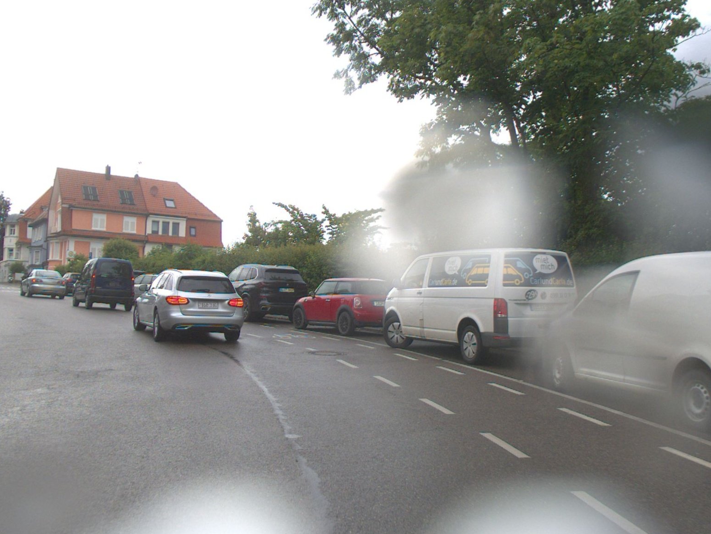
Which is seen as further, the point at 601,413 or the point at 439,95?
the point at 439,95

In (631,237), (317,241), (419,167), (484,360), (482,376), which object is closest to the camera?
(482,376)

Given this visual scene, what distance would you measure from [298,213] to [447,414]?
93.8 ft

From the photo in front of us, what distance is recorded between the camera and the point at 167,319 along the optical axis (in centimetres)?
1488

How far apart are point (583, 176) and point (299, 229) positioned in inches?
813

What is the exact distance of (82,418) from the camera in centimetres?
811

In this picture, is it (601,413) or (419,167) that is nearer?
(601,413)

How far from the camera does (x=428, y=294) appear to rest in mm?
14576

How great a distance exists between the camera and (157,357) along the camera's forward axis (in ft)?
43.8

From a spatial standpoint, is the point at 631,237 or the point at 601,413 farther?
the point at 631,237

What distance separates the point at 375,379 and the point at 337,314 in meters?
8.13

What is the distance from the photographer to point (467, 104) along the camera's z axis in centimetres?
1848

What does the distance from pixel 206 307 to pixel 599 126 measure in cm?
914

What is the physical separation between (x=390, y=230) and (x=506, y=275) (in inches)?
911

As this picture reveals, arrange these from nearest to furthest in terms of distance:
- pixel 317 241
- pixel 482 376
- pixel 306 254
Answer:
pixel 482 376
pixel 306 254
pixel 317 241

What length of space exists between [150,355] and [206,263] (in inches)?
993

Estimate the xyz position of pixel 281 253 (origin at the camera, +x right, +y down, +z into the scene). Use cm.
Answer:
(-311, -53, 3120)

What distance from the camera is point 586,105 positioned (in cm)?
1701

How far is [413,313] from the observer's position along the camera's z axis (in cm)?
1509

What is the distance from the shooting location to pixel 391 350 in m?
15.9

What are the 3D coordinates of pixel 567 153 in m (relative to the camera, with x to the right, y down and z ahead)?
(5.24, -2.67, 18.31)

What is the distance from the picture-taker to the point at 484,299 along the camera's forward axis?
12.8 meters

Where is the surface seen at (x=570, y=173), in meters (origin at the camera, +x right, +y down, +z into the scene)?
(4.98, -2.05, 17.13)
